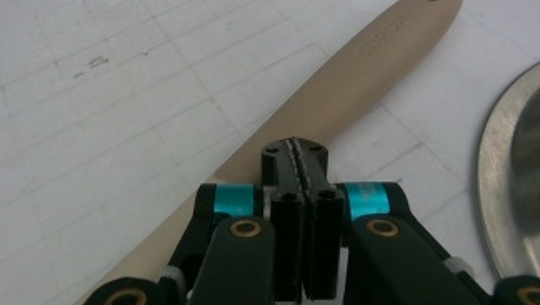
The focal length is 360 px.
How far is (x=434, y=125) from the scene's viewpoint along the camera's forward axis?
12.4 centimetres

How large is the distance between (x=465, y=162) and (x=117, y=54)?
14.0cm

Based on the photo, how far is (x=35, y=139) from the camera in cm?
13.2

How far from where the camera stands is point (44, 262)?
0.106 metres

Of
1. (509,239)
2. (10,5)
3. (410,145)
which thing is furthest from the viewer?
(10,5)

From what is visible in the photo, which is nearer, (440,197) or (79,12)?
(440,197)

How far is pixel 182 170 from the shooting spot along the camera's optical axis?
12.0 cm

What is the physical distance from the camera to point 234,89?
5.44 inches

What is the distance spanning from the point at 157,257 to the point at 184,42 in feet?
0.321

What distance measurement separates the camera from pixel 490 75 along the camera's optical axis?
134mm

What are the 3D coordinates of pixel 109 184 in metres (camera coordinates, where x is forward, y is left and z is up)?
(0.119, 0.054, -0.011)

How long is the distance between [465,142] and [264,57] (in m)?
0.079

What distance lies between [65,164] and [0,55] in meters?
0.077

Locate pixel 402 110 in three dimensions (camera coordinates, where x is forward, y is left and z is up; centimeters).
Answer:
(12.8, -4.6, 1.4)

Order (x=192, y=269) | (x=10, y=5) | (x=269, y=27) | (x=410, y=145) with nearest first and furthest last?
(x=192, y=269)
(x=410, y=145)
(x=269, y=27)
(x=10, y=5)

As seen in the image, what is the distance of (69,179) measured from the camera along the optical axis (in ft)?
0.398

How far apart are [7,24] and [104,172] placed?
111 mm

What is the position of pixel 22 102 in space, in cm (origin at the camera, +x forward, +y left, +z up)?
(14.2, 10.0, 2.0)

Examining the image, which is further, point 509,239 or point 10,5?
point 10,5

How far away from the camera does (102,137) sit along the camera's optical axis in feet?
0.426

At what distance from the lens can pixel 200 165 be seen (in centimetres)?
12.1

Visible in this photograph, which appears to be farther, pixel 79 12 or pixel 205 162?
pixel 79 12

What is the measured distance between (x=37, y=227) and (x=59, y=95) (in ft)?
0.186
